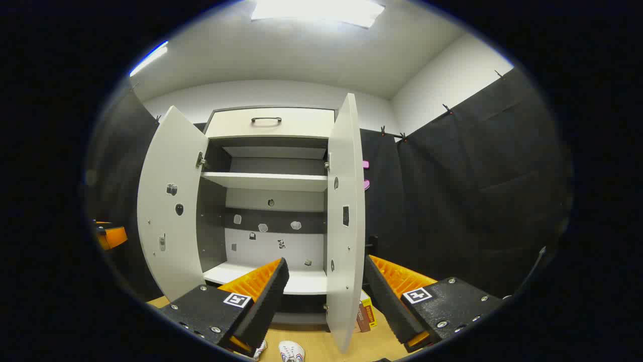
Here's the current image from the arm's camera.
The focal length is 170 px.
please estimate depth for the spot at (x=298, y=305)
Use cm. 52.5
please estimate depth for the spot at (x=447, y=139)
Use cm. 75.7
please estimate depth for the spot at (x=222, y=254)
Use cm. 60.3
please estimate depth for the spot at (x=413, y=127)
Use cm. 155.9
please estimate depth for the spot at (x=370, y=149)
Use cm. 109.5
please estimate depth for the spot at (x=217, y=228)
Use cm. 59.5
